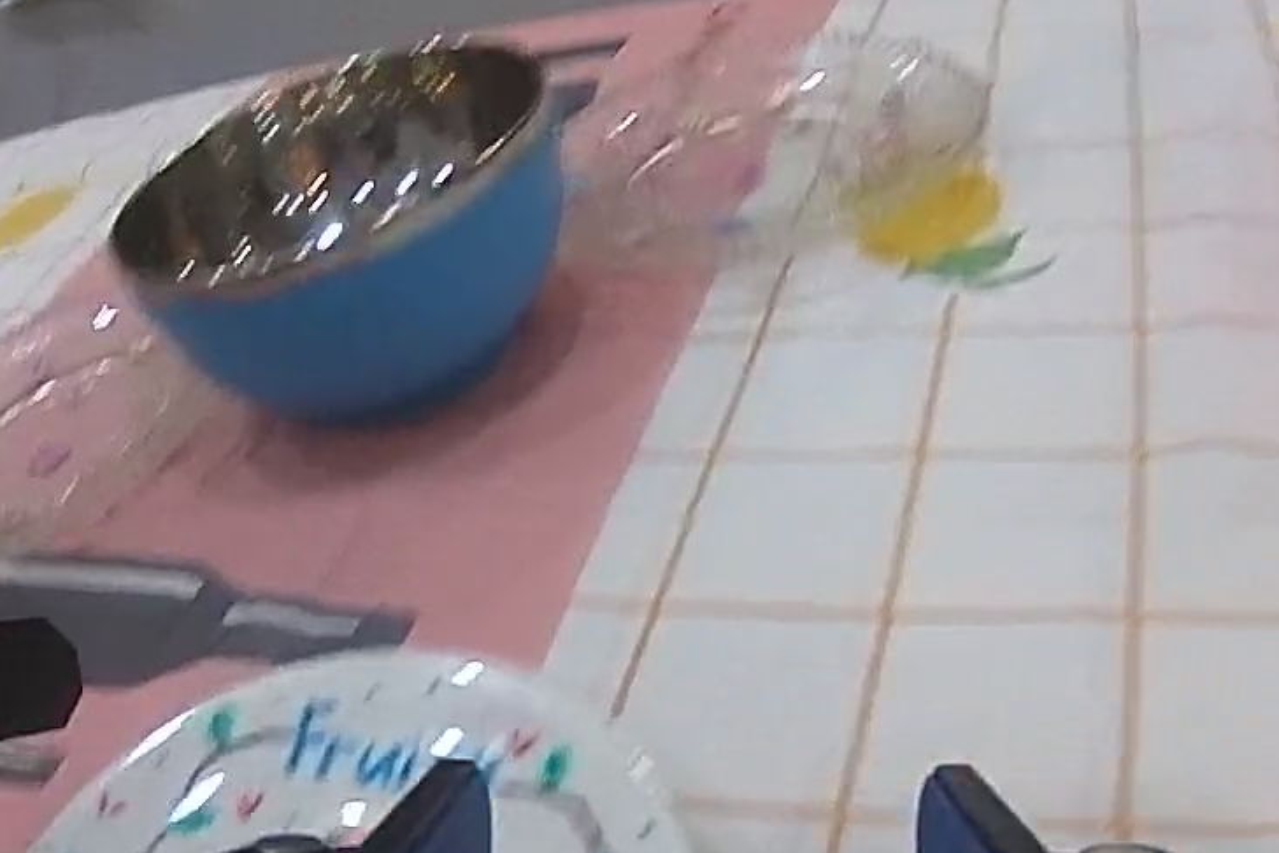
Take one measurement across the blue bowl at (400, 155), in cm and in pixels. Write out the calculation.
Real size ≈ 10.6 cm
Edge pixels: (150, 318), (560, 175)
Apparent size = √((560 - 150)² + (318 - 175)²) = 434 px
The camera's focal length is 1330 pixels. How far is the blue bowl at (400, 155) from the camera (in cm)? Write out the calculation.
Depth = focal length · real size / apparent size = 1330 · 10.6 / 434 = 32.5 cm
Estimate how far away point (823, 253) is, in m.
0.36
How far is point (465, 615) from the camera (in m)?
0.28
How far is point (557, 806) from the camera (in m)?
0.22
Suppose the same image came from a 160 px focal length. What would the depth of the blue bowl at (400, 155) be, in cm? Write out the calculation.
Depth = focal length · real size / apparent size = 160 · 10.6 / 434 = 3.9 cm
